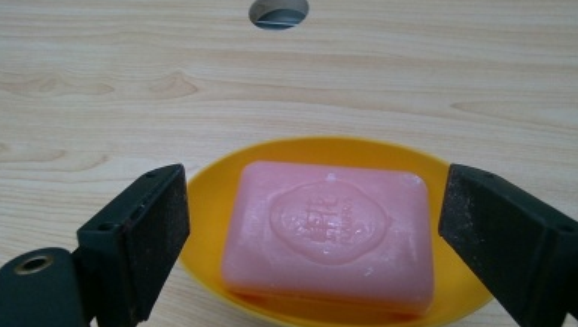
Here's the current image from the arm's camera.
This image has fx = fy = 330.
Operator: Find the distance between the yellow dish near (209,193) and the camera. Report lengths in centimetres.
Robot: 13.9 cm
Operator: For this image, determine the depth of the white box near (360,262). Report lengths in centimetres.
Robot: I can't spot any white box.
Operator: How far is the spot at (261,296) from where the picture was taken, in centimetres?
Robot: 11.7 cm
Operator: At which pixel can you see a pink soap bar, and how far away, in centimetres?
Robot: (328,234), 12.0 cm
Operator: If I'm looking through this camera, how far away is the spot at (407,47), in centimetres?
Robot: 23.5 cm
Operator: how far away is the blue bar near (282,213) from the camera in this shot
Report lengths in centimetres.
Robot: I can't spot any blue bar.
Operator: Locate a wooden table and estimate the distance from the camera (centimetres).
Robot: (82,80), 25.4 cm
